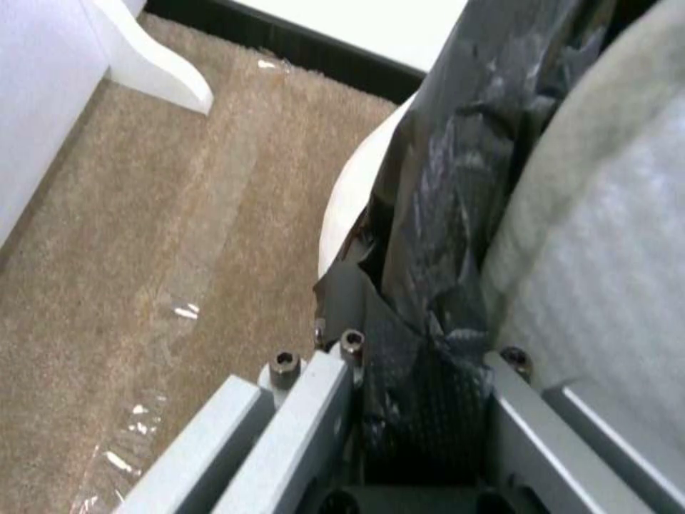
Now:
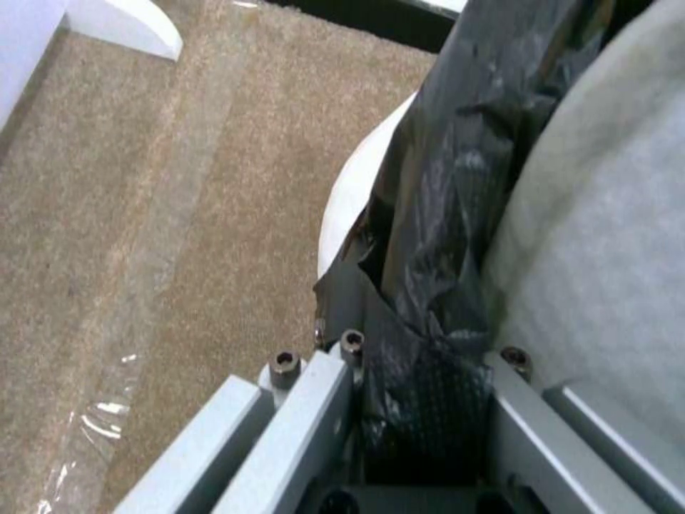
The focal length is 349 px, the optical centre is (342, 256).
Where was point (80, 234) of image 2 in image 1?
[111, 275]
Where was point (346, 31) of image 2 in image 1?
[365, 97]
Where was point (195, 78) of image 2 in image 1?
[224, 132]
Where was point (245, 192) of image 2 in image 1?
[266, 244]
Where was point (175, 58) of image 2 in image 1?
[206, 112]
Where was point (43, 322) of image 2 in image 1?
[72, 358]
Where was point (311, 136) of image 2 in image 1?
[330, 195]
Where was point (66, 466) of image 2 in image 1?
[86, 502]
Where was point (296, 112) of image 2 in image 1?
[317, 171]
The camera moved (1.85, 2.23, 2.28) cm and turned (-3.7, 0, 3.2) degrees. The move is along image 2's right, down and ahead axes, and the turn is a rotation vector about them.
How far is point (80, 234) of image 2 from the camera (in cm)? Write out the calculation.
Match in image 1: (111, 275)
Lens distortion: small
With the camera's turn undone = (111, 275) rotated by (3.7, 0, -3.2) degrees = (112, 265)
Parallax in x = 112 − 80 = 32 px
Pixels from centre = 112 − 342 = -230 px
Depth = (focal length × move right − pixels from centre × move ahead) ÷ parallax = (349 × 1.85 − (-230) × 2.28) ÷ 32 = (645.65 − (-524.4)) ÷ 32 = 1170.05 ÷ 32 = 36.6 cm
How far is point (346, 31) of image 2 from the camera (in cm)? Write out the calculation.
Match in image 1: (365, 97)
Lens distortion: small, but non-square pixels can throw off triangulation
Depth ≈ 48.2 cm
